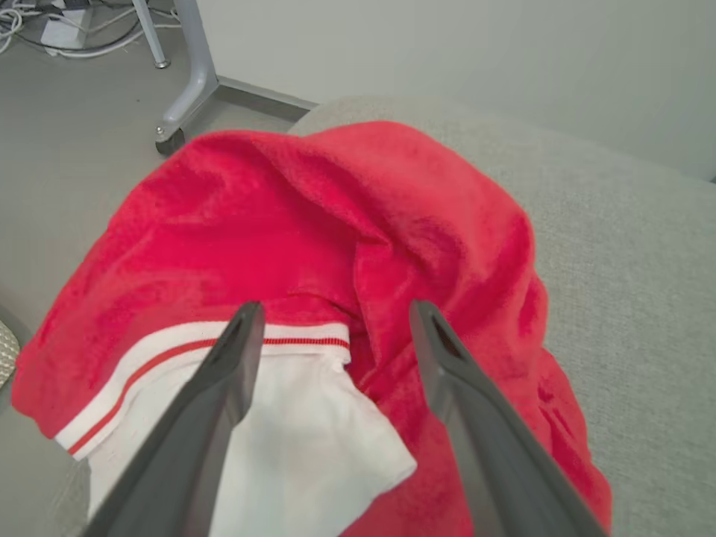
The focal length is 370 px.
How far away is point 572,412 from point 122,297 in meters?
0.201

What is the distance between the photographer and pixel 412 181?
126 millimetres

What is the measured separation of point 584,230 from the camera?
245 millimetres

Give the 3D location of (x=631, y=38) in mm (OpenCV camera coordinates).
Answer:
(352, -297, 473)

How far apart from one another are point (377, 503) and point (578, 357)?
140 mm

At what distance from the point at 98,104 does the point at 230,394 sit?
984mm

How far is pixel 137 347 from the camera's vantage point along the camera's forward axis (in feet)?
0.418

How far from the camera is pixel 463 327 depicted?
0.394ft

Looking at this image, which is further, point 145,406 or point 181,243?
point 181,243

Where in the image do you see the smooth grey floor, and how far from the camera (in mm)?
[18,149], 708 mm

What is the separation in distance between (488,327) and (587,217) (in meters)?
0.185

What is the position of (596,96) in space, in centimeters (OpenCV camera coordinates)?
(34.8, -25.2, 54.3)

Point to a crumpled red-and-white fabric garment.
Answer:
(347,216)

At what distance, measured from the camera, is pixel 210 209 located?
0.502 feet

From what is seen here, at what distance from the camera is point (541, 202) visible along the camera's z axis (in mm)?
258

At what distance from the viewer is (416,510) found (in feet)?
0.367

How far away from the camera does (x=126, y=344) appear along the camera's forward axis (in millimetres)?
130

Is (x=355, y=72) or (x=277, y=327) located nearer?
(x=277, y=327)

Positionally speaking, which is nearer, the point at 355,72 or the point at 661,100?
the point at 661,100
